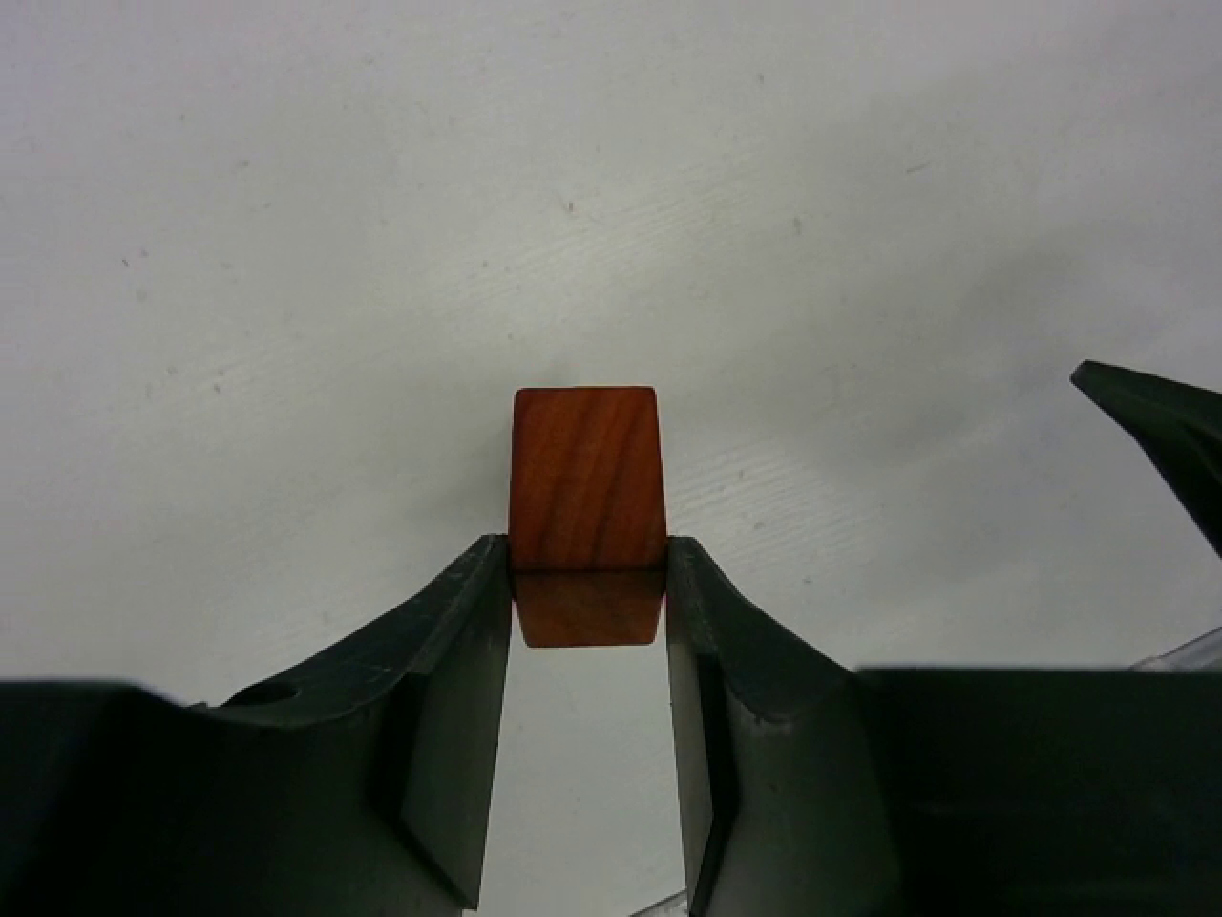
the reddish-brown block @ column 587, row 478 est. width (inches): 1.2
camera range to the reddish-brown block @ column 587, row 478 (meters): 0.146
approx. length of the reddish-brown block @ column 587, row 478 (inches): 2.2
